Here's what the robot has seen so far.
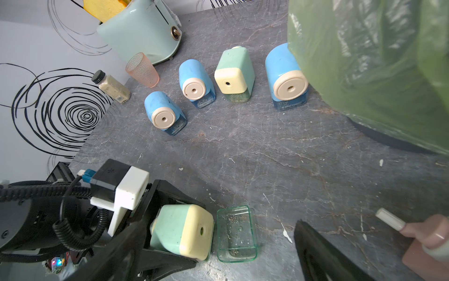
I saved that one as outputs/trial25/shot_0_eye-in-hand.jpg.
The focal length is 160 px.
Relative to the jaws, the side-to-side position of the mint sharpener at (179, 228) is 5.0 cm left.
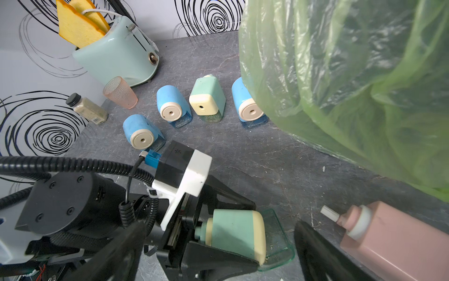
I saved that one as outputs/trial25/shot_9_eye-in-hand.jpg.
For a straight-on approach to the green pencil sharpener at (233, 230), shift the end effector 1.4 cm right and 7.3 cm down.
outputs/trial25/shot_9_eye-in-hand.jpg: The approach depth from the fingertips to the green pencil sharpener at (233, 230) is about 5.1 cm.
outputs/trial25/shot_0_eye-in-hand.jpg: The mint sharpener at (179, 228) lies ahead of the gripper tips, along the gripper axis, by 6.3 cm.
